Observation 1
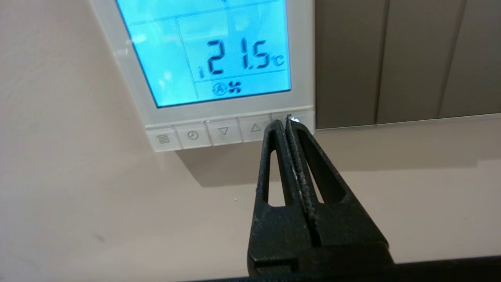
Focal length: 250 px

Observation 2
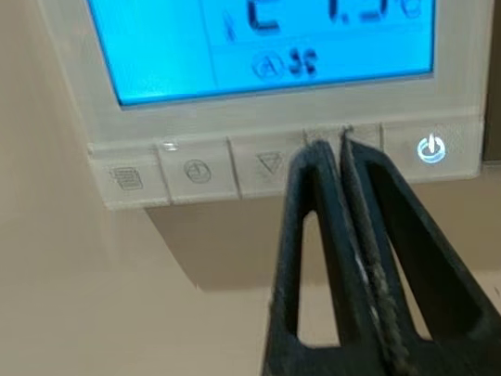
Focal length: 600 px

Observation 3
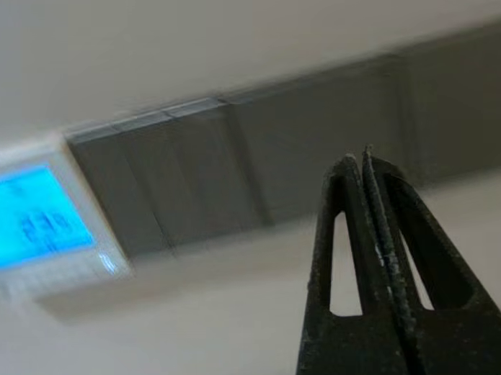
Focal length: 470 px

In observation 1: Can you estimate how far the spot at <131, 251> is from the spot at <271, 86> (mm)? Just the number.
206
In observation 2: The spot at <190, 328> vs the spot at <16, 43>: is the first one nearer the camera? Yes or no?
no
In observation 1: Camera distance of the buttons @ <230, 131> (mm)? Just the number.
131
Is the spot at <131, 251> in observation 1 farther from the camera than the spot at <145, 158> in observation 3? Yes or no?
no
